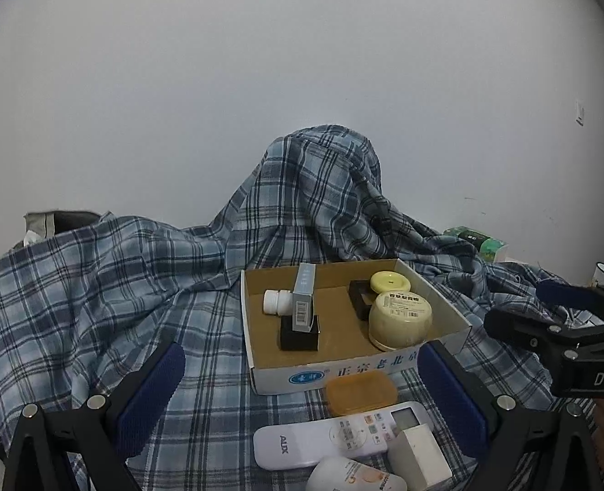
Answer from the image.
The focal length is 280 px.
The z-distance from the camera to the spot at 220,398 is 22.3 centimeters.
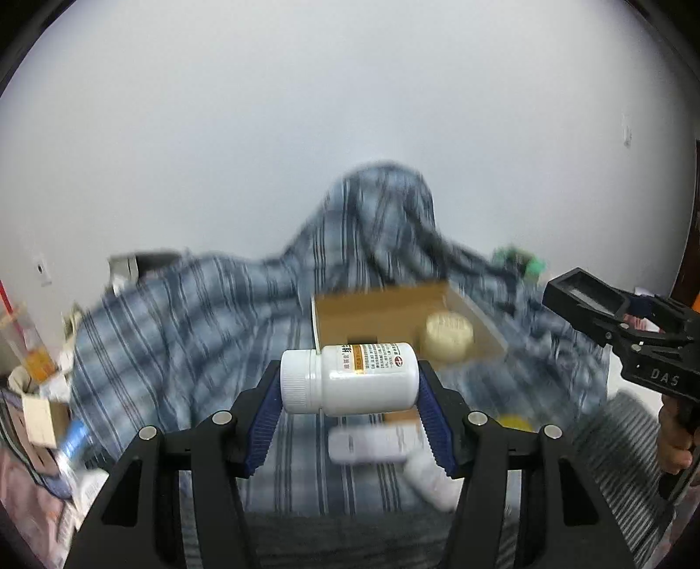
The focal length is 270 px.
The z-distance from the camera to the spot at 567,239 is 68.4 centimeters.
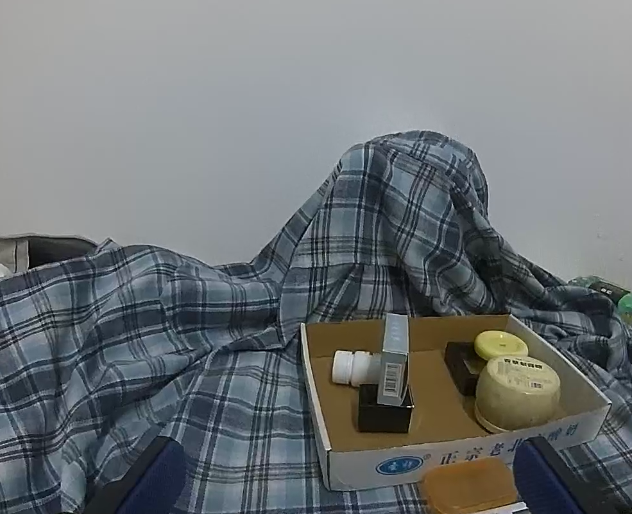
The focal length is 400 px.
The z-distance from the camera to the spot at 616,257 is 60.2 centimeters.
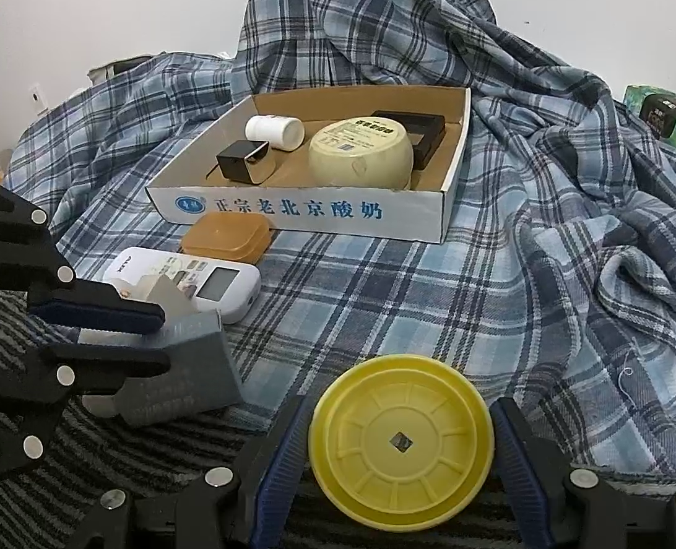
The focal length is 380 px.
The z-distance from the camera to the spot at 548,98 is 26.9 centimeters.
